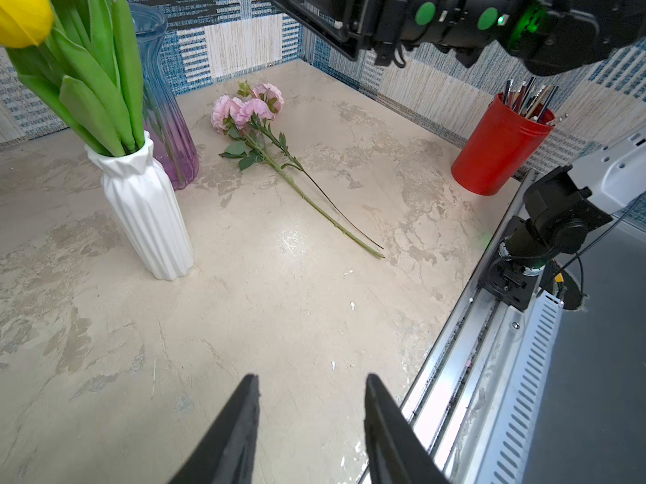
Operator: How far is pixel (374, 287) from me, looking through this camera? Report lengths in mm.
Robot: 406 millimetres
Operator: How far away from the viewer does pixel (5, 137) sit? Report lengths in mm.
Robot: 449 millimetres
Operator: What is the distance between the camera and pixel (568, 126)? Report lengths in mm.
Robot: 582 millimetres
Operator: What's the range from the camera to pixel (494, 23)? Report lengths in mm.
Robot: 238 millimetres
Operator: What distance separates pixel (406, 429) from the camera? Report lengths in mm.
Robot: 75 millimetres
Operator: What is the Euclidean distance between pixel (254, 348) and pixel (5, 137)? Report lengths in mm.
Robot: 568 millimetres
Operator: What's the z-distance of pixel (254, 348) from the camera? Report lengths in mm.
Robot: 328 millimetres
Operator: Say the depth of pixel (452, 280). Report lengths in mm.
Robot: 437 millimetres
